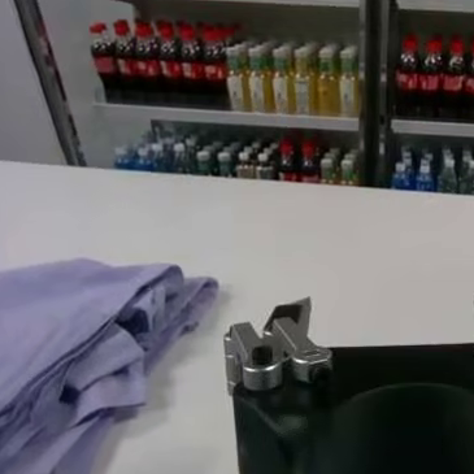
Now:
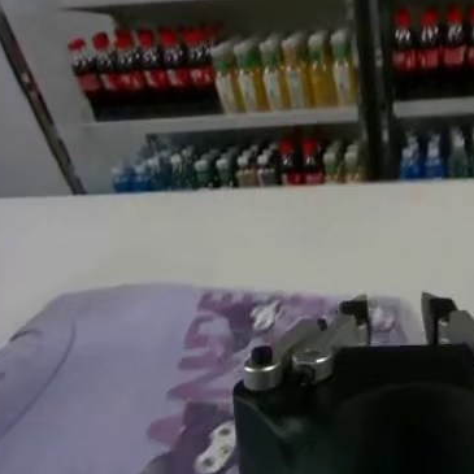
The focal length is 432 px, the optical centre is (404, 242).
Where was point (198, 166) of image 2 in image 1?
[199, 156]
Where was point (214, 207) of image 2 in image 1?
[224, 192]
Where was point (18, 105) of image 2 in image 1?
[27, 77]
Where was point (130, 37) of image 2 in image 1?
[150, 27]
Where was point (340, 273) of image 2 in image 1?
[331, 257]
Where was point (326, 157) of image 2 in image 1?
[323, 162]
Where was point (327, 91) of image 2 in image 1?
[332, 101]
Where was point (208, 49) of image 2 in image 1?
[224, 48]
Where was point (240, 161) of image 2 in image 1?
[241, 156]
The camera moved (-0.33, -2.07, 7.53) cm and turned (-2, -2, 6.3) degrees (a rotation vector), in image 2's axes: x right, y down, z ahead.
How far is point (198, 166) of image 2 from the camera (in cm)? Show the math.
In image 1: (199, 156)
Lens distortion: small
Corrected for the turn = (199, 156) rotated by (2, 2, -6.3) degrees = (207, 164)
Shift in x = 207 - 198 = 9 px, too small to triangulate
Depth by eye ≈ 140.1 cm
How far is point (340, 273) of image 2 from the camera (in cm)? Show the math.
In image 1: (331, 257)
Lens distortion: small
Corrected for the turn = (331, 257) rotated by (2, 2, -6.3) degrees = (348, 249)
Shift in y = 249 - 273 = -24 px
Pixels from centre = 249 - 242 = 7 px
Depth = (focal length · move down - pixels from centre · move ahead) / shift = (432 · (-2.07) - 7 · 7.53) / (-24) = (-894.24 - 52.71) / (-24) = -946.95 / (-24) = 39.5 cm
